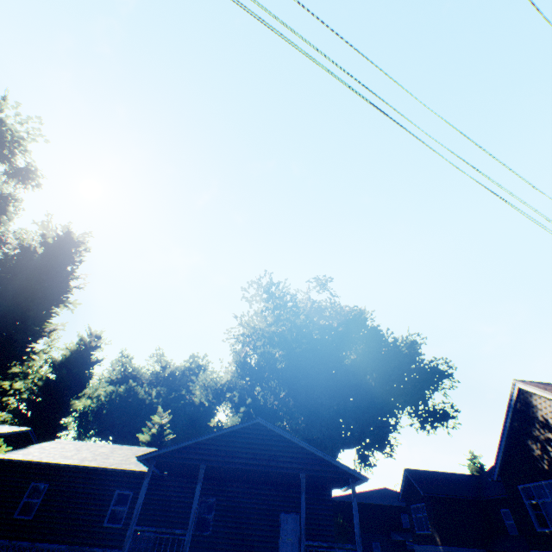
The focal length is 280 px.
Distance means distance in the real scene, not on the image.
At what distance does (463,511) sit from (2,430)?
37119 millimetres

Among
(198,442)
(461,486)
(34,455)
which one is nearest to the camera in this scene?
(198,442)

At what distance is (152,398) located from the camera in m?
55.9

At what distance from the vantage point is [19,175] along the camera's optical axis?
1340 inches

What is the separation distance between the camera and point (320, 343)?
33.5 meters

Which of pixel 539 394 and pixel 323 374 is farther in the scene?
pixel 323 374

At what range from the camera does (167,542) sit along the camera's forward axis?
50.0ft

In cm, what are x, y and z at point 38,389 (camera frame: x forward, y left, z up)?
(3834, 3301, -1576)

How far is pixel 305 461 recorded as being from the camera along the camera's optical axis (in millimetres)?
14180

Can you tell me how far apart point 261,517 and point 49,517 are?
1194 cm

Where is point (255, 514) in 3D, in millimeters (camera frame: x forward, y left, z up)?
(16375, 1203, -14149)

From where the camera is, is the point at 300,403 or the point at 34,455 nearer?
the point at 34,455

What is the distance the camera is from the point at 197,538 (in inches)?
609

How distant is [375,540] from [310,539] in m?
35.7

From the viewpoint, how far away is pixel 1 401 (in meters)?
10.1

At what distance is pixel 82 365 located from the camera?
41.9 metres

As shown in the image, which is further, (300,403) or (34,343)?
(300,403)

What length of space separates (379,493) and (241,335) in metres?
37.3

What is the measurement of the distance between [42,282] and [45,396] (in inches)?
1295

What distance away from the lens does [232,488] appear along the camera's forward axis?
17.1 meters

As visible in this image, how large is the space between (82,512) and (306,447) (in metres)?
13.6

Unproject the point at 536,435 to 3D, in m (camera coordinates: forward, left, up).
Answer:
(16.27, -15.33, -9.38)

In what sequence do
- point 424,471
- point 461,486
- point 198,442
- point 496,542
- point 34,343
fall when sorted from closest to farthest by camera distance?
point 34,343 < point 198,442 < point 496,542 < point 461,486 < point 424,471
